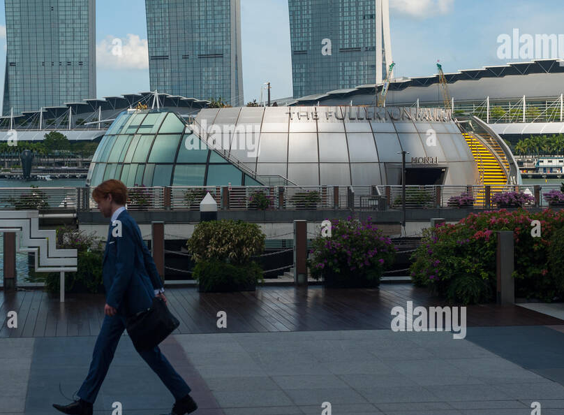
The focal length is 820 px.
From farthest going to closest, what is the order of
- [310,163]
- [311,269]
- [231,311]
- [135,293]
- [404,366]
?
[310,163], [311,269], [231,311], [404,366], [135,293]

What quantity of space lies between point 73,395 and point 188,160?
2607 cm

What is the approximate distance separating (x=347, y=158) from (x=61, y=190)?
12.0 m

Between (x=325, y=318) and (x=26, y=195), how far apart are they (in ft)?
71.7

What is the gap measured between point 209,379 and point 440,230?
7.10 meters

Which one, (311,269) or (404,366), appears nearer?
(404,366)

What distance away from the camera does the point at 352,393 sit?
8.70 m

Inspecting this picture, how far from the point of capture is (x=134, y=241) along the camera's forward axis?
755 cm

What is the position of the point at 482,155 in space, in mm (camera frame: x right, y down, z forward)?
(10774, -2821, 44728)

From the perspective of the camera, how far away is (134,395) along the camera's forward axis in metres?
8.44

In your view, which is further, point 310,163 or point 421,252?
point 310,163

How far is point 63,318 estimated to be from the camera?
41.3 ft

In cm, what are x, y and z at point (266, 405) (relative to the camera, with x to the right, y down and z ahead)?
(-16, 197, 822)

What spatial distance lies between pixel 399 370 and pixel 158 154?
2604 centimetres

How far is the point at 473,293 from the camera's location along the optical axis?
14027 mm

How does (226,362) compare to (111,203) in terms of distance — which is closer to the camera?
(111,203)

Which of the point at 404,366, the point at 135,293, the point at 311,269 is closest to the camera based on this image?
the point at 135,293

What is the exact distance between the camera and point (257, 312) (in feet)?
44.3

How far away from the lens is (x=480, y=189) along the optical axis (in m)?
35.9

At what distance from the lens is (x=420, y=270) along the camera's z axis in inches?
602

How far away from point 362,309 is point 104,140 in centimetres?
2833

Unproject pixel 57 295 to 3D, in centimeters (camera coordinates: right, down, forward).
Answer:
(-400, 157, 1437)

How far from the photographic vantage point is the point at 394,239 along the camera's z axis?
27336 mm
